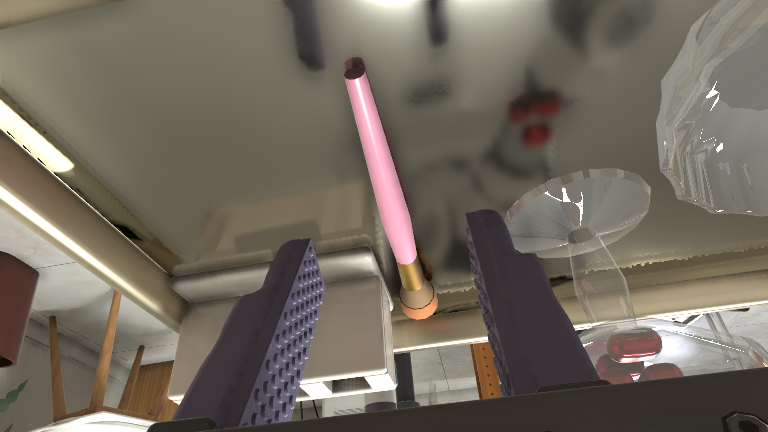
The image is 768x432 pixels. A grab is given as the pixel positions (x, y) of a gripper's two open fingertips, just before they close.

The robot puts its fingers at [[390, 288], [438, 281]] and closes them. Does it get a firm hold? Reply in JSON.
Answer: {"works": false, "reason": "off_balance"}

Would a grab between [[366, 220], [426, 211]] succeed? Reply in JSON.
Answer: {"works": true}

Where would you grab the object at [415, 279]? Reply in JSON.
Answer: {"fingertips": [[359, 220], [434, 206]]}

